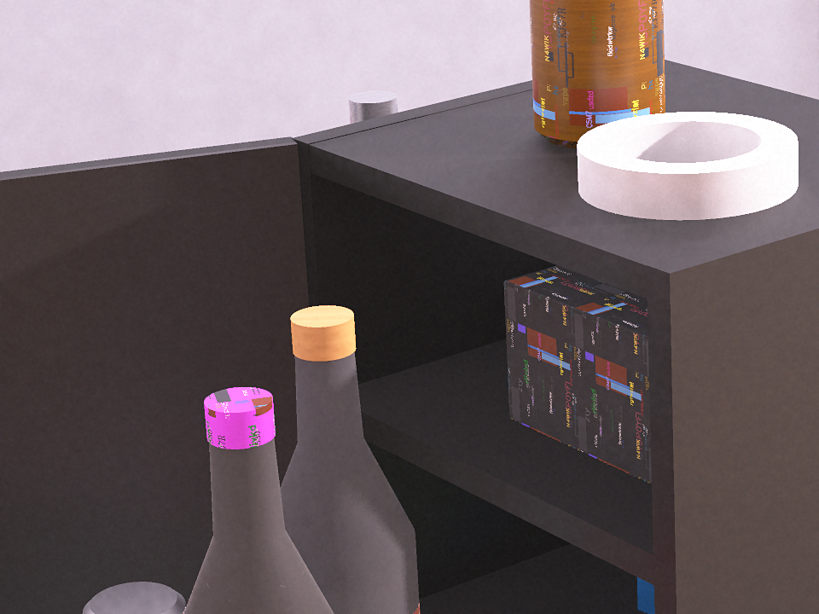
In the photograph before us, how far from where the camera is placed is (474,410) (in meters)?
1.450

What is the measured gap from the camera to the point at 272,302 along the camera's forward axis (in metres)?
1.467

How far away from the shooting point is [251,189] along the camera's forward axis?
1.442 meters

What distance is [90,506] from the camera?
1.479 metres

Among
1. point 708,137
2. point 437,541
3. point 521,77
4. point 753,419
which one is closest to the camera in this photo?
point 753,419

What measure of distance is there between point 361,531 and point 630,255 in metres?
0.184

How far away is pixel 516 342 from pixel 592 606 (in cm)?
21.5

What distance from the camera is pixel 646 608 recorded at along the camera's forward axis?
153.0cm

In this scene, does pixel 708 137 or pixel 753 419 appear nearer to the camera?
pixel 753 419

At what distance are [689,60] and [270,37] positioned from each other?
62.9cm

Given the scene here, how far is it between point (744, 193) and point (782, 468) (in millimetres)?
138

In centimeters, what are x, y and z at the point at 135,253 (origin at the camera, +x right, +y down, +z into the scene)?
(-15.3, -3.0, 143.7)

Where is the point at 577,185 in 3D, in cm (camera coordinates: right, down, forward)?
(8.7, -6.3, 133.5)

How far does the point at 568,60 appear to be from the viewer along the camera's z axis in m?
1.376

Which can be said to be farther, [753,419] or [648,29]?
[648,29]

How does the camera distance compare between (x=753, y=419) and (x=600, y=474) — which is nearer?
(x=753, y=419)

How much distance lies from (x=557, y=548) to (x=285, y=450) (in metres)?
0.219

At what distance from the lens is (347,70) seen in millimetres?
3869

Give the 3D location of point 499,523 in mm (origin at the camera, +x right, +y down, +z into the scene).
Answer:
(56, 134, 1589)

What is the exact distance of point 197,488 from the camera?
4.894ft

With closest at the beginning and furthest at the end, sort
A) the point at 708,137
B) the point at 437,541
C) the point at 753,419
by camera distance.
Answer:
the point at 753,419 < the point at 708,137 < the point at 437,541

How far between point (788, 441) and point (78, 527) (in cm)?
43.7

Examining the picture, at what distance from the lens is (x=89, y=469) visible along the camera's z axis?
1471 mm
